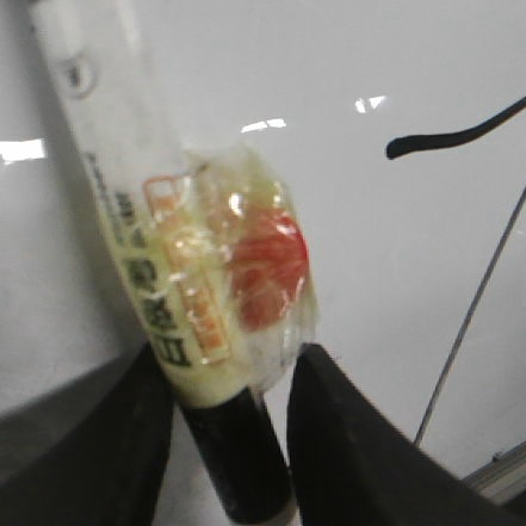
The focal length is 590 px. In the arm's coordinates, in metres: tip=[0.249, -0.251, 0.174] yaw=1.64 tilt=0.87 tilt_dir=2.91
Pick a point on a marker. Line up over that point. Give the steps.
Marker: pixel (200, 233)
Where the gripper would land: (227, 383)
Gap right in the image ≈ -0.015 m
Gap up in the image ≈ 0.019 m
Image right, in the arm's axes = (cos(yaw), sin(yaw)) = (cos(1.64), sin(1.64)) = (-0.069, 0.998)
Image up, in the arm's axes = (-sin(yaw), cos(yaw)) = (-0.998, -0.069)
Move = gap right × image right + gap up × image up = -0.015 × (-0.069, 0.998) + 0.019 × (-0.998, -0.069) = (-0.018, -0.016) m
Goal = tip + move = (0.249, -0.251) + (-0.018, -0.016) = (0.231, -0.267) m
Distance to move = √((-0.018)² + (-0.016)²) = 0.024 m
Lined up already (within 0.02 m)? 0.024 ≥ 0.02, so no
